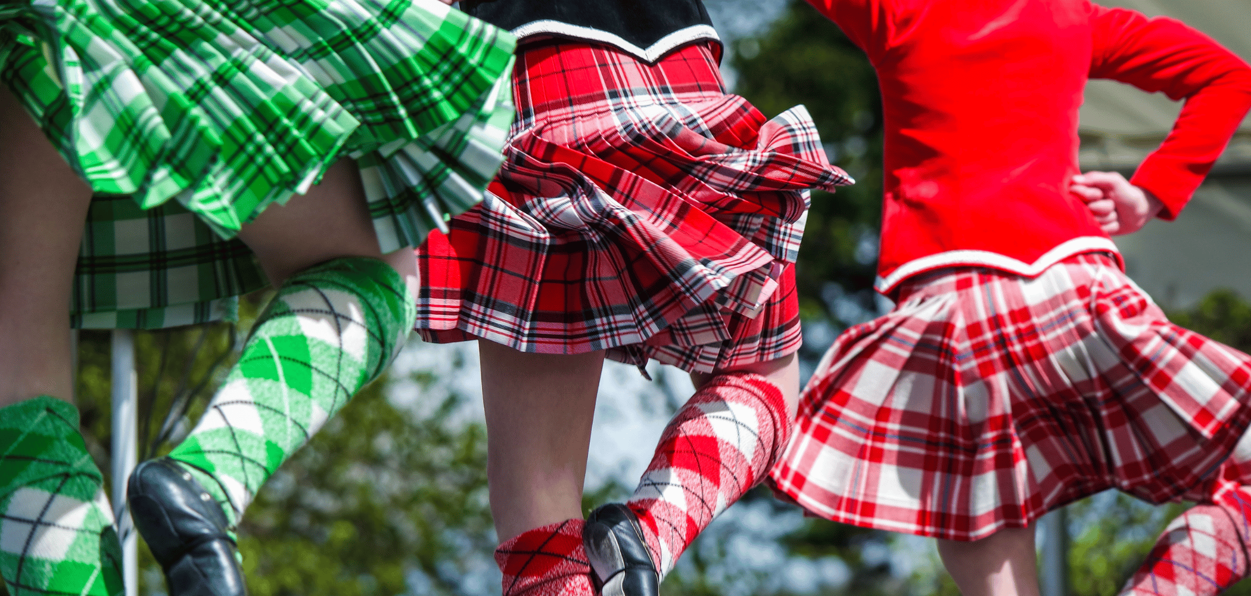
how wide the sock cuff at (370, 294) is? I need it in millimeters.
That'd be about 117 mm.
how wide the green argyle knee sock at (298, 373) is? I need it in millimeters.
That'd be about 109 mm.
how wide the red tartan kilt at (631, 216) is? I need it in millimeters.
That'd be about 512 mm.
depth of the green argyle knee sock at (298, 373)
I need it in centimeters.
Depth: 165.6 cm.
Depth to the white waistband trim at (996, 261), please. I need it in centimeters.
Maybe 244.7 cm.
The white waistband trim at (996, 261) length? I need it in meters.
Approximately 0.349 m.
